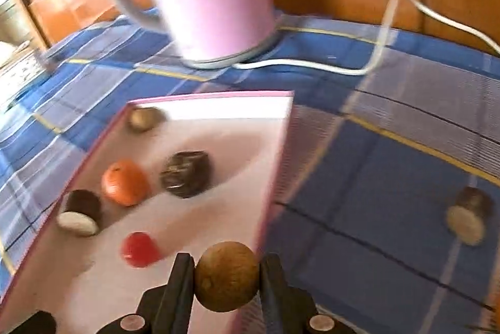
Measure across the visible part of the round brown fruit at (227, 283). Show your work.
Real size: about 2.6 cm
Opposite edges: (227, 241), (227, 312)
Size in pixels = 312 - 241 = 71 px
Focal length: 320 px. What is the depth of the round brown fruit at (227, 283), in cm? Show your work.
Depth = focal length * real size / size in pixels = 320 * 2.6 / 71 = 11.7 cm
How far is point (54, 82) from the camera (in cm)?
58.6
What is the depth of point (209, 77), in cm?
37.9
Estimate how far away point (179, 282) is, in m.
0.097
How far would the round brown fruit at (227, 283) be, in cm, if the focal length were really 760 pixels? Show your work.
Depth = focal length * real size / size in pixels = 760 * 2.6 / 71 = 27.8 cm
